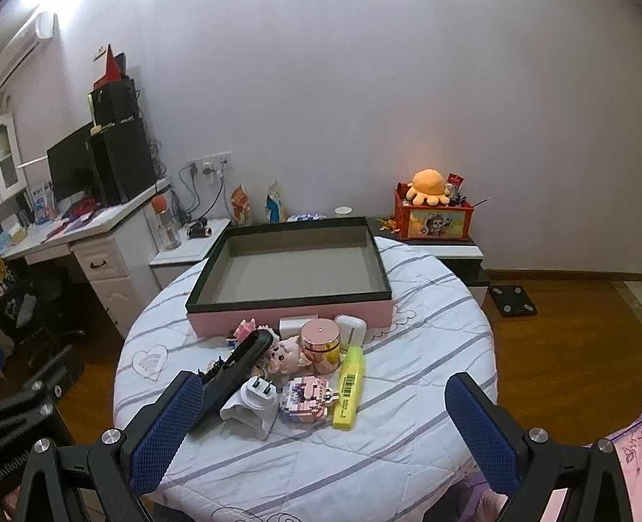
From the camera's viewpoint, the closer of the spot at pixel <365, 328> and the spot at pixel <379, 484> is the spot at pixel <379, 484>.
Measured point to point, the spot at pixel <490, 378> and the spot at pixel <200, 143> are 1461 mm apart.
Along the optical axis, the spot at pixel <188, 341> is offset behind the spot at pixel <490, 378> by 94 mm.
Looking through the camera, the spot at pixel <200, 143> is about 1270 mm away.
